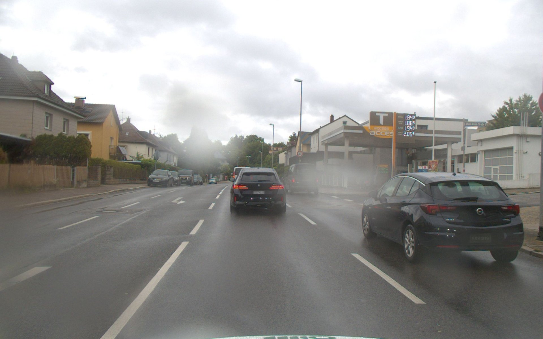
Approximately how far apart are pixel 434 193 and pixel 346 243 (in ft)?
9.32

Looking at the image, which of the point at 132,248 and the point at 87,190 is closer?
the point at 132,248

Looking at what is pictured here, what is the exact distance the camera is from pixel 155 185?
42.3m

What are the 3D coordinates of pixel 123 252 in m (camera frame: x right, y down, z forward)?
(-2.75, 1.48, 8.25)

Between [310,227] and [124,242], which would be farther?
[310,227]

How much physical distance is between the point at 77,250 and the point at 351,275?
5086 mm

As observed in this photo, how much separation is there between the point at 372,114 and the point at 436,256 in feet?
79.9

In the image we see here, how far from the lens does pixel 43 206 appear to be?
17.3 metres

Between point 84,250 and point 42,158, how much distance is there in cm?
2422

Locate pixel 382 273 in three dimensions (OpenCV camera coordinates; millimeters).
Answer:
(1560, 1489, 6690)

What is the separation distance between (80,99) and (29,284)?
5693 centimetres

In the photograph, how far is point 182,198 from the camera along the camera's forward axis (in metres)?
23.3

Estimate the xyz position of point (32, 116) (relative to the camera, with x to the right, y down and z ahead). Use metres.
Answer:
(-18.66, -3.67, 34.93)

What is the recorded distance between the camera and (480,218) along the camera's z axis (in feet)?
21.9

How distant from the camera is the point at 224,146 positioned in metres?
14.3

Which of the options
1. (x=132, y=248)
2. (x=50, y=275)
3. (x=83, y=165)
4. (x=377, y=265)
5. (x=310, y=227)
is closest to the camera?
(x=50, y=275)

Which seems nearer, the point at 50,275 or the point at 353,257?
the point at 50,275

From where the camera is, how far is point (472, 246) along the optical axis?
6.20 meters

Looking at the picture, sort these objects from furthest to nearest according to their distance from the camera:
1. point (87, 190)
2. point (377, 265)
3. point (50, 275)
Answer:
point (87, 190) → point (377, 265) → point (50, 275)

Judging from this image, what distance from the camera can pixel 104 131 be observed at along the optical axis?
5600 centimetres

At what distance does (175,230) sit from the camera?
1115 cm

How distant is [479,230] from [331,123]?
2911 inches

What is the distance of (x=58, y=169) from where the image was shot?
2858cm
